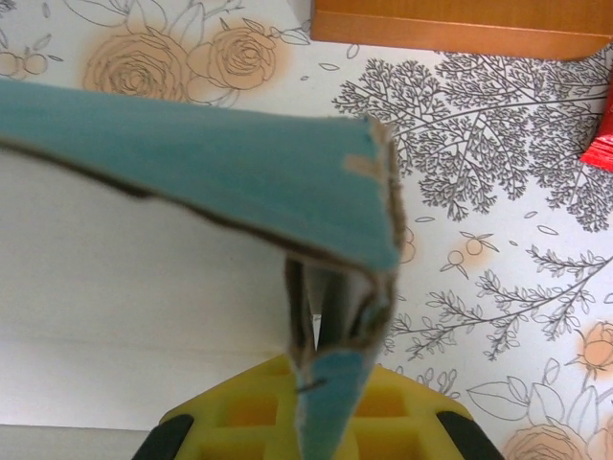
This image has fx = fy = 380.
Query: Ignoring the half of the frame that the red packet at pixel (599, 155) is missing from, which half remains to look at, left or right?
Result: right
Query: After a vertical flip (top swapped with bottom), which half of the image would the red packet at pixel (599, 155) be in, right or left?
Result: right
